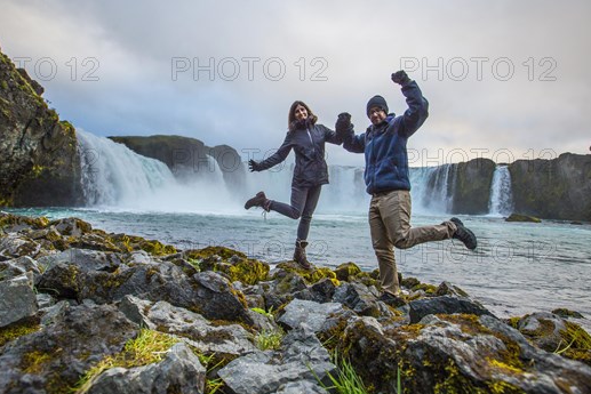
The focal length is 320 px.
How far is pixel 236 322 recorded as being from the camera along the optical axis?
2.55 metres

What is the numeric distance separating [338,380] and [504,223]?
145 feet

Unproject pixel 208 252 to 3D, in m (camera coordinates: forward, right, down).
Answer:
(6.86, -1.86, 1.19)

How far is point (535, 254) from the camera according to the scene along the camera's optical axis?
13.0 metres

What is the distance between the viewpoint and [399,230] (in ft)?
14.2

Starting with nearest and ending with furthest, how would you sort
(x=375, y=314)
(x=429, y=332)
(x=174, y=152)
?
(x=429, y=332) < (x=375, y=314) < (x=174, y=152)

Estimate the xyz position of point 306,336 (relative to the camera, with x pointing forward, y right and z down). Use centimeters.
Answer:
(217, 7, 92)

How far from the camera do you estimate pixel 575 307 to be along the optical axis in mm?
5766

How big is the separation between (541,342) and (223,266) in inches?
159

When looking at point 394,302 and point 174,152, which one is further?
point 174,152

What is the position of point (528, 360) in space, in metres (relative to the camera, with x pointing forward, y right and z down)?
(1.54, 1.07, 0.75)

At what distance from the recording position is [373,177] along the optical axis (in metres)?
4.64

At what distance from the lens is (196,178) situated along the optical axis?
2303 inches

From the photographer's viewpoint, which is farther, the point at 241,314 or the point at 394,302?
the point at 394,302

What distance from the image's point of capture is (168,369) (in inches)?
57.4

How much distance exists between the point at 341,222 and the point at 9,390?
24.3 meters

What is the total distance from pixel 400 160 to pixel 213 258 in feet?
11.3

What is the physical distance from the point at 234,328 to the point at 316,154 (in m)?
4.21

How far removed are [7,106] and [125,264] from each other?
23.4m

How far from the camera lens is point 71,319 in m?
1.72

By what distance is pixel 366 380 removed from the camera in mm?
1754

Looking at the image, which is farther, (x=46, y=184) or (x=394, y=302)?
(x=46, y=184)

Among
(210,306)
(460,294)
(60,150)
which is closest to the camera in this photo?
(210,306)
